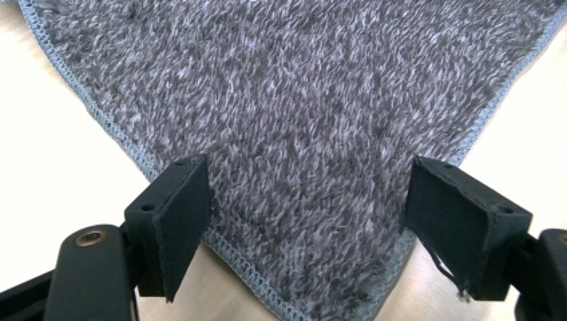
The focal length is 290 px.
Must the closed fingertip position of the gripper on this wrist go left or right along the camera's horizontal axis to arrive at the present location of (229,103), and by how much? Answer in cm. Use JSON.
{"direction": "left", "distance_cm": 3.1}

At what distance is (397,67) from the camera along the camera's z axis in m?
0.130

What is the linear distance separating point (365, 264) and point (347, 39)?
0.101m

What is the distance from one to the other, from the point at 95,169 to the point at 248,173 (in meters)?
0.064

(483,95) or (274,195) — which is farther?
(483,95)

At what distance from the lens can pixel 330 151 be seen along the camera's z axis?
0.106 m

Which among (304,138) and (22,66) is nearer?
(304,138)

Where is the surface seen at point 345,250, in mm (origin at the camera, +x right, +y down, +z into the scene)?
(20, 29, 93)

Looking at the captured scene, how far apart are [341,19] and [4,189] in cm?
16.0

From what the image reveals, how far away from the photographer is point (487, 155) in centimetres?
12.0

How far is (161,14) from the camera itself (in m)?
0.137

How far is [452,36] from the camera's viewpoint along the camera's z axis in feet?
0.466

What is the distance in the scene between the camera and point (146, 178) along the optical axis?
0.332 feet

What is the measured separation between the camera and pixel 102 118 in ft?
0.383

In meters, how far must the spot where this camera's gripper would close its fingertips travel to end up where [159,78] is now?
0.075

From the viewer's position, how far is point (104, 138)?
122mm

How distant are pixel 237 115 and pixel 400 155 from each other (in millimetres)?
63

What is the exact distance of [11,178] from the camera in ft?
0.365

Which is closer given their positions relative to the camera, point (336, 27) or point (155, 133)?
point (155, 133)

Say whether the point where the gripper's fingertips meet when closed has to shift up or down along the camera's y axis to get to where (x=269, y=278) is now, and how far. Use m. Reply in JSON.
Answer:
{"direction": "down", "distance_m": 0.029}

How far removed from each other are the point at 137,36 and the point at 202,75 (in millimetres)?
40

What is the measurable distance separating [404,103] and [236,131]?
0.070 metres

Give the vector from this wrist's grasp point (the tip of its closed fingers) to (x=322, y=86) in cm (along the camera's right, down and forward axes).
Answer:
(0.7, -3.9, 0.9)

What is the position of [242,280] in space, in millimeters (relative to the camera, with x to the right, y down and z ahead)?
(-13, 38, 92)

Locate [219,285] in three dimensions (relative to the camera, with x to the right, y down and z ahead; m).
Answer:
(-0.022, 0.043, 0.099)
